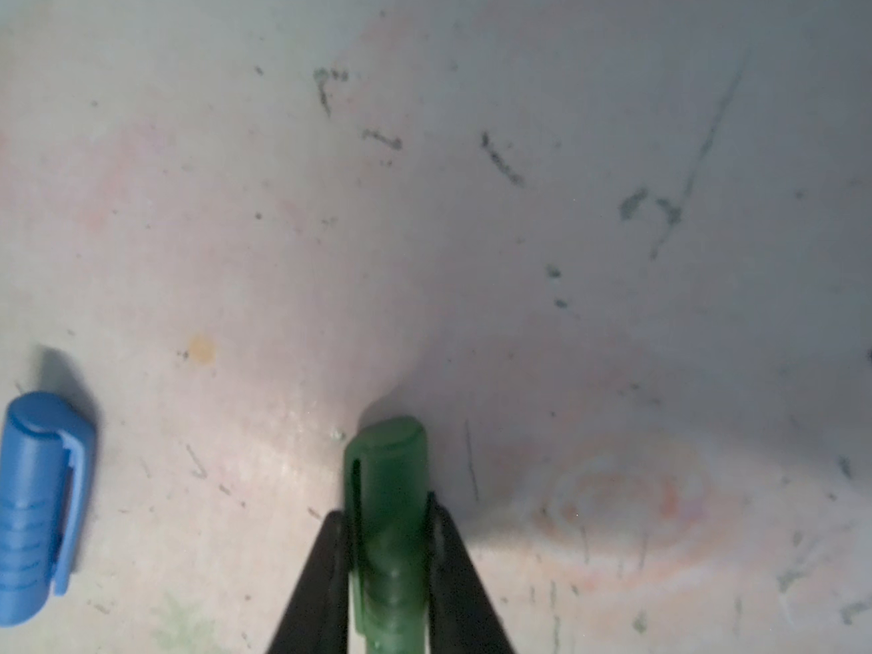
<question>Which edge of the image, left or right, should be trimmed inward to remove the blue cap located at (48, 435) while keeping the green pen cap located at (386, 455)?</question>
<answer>Left</answer>
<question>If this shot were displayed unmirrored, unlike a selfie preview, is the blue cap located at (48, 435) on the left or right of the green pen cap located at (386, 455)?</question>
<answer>Left</answer>
